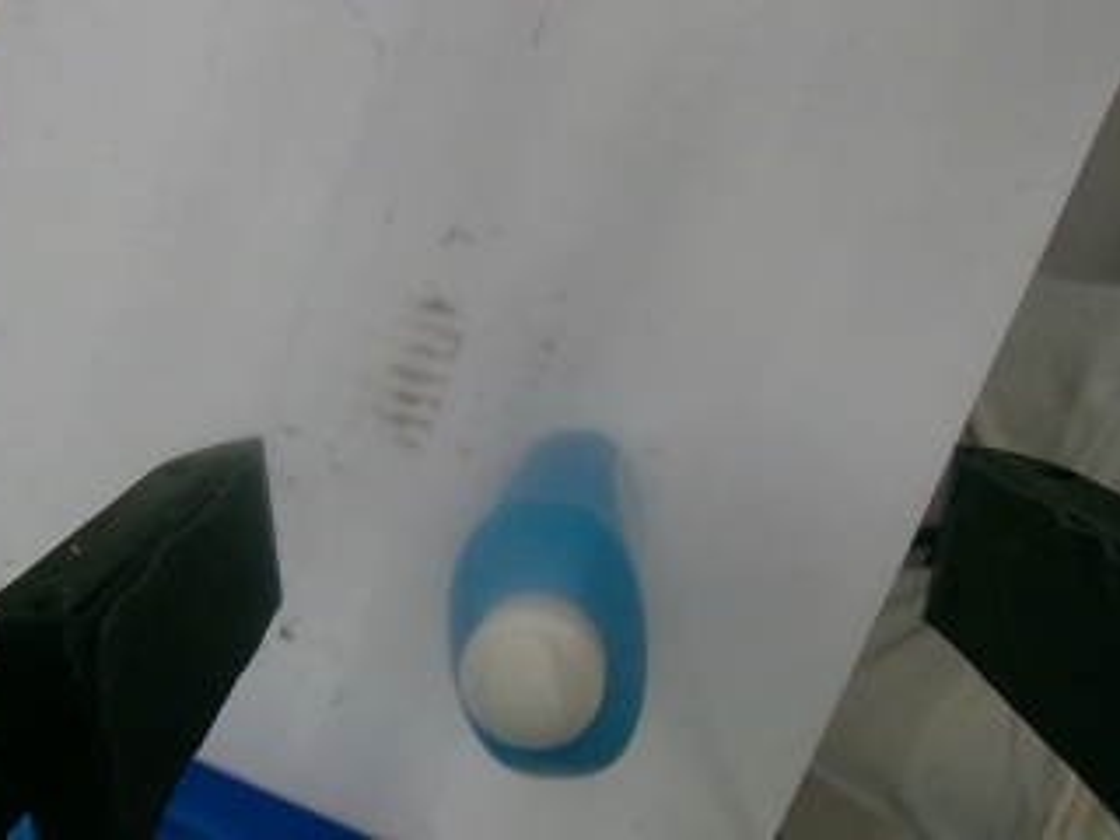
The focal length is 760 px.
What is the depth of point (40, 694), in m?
0.061
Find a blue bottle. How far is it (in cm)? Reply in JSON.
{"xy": [547, 652], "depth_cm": 16.5}
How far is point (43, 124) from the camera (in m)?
0.369
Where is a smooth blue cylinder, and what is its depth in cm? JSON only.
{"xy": [547, 547], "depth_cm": 19.0}
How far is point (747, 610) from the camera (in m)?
0.351
